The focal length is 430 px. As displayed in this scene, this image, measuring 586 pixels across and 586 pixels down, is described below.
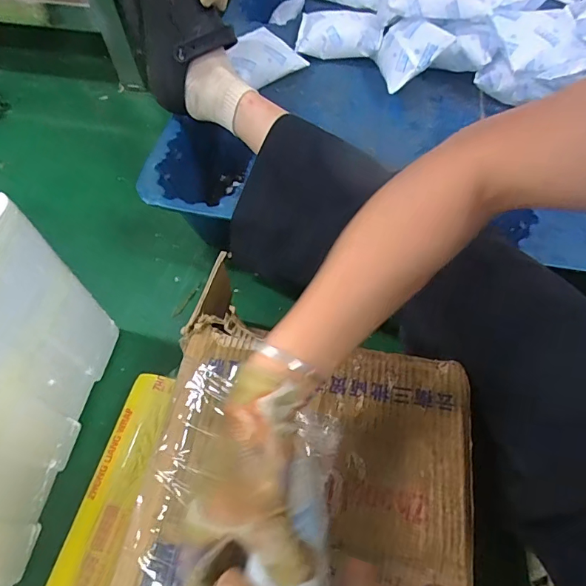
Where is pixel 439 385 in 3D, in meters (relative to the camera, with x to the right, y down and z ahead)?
(0.138, 0.087, 0.404)

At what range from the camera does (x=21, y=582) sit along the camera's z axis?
51.2cm

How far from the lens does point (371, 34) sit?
2.420 ft

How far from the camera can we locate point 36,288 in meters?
0.46

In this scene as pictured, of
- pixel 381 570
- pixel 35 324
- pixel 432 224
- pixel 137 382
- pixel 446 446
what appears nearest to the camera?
pixel 432 224

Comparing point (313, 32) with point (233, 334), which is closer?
point (233, 334)

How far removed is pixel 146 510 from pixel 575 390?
0.41 m

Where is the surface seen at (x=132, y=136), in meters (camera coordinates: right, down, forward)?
(-0.330, -0.322, 0.892)

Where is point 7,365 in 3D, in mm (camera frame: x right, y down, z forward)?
(-283, 72, 439)

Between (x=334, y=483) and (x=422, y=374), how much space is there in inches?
5.08

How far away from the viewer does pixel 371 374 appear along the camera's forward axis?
41.2 centimetres

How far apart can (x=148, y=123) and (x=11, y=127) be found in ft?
0.94

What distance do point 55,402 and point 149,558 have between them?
259mm

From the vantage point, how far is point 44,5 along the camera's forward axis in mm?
850

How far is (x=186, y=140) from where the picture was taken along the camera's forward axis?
0.70m

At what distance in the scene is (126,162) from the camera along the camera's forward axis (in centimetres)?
86.7

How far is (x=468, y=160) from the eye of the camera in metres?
0.27

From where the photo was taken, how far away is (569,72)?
1.987ft

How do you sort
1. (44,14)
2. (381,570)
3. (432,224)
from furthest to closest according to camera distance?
(44,14) → (381,570) → (432,224)

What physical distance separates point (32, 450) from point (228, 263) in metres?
0.36

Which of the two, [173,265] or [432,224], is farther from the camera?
[173,265]

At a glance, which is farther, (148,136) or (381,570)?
(148,136)

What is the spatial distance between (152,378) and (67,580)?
0.21m
